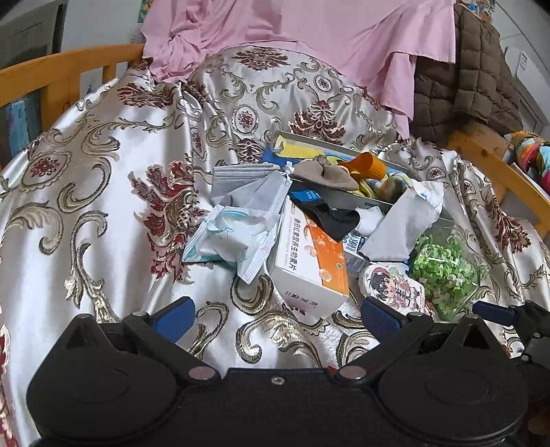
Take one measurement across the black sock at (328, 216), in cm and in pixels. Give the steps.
Actual size ≈ 8.8 cm
Opposite edges: (289, 195), (353, 229)
Size in pixels = √((353 − 289)² + (229 − 195)²) = 72 px
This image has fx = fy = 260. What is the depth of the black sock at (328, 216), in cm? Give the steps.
Distance = focal length × actual size / size in pixels = 260 × 8.8 / 72 = 31.8 cm
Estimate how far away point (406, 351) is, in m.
0.067
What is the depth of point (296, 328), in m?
0.176
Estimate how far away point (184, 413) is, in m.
0.045
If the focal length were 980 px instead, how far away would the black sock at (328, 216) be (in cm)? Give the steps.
Distance = focal length × actual size / size in pixels = 980 × 8.8 / 72 = 119.8 cm
